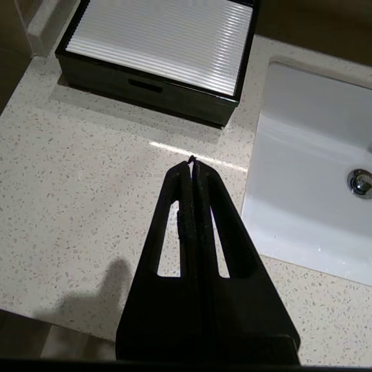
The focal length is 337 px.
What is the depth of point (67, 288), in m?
0.345
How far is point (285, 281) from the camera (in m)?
0.367
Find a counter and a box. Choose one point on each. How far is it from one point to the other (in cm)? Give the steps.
Counter: pixel (81, 197), depth ≈ 38.2 cm
Box: pixel (158, 49), depth ≈ 38.6 cm
Difference across the image ≈ 19.1 cm
Depth difference = 38.6 − 38.2 = 0.4 cm
Straight-line distance = √(difference across the image² + depth difference²) = √(19.1² + 0.4²) = 19.1 cm
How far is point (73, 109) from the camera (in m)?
0.424
